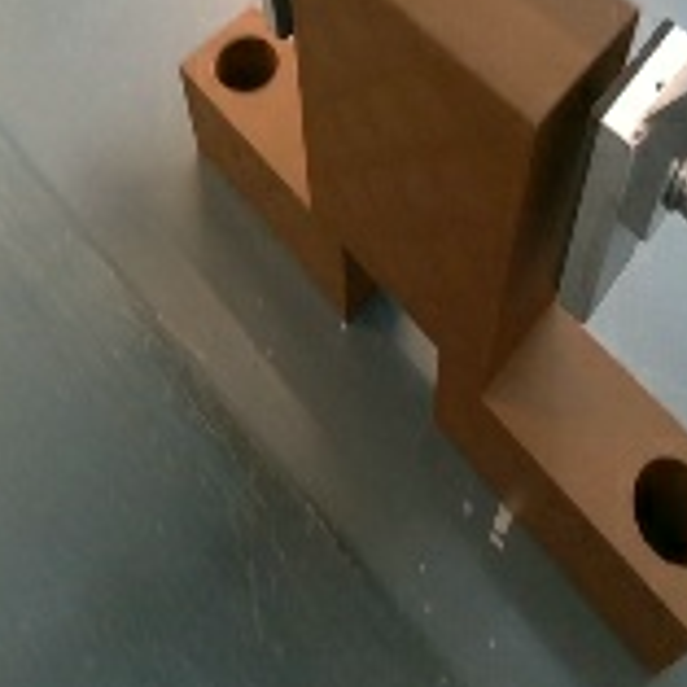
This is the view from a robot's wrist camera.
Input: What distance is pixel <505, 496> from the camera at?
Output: approximately 0.181 meters
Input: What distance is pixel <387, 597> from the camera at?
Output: approximately 0.177 meters
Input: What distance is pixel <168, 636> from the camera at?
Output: approximately 0.131 meters
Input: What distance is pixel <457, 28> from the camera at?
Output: approximately 0.110 meters
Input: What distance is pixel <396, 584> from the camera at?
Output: approximately 0.178 meters
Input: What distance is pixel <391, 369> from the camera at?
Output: approximately 0.201 meters
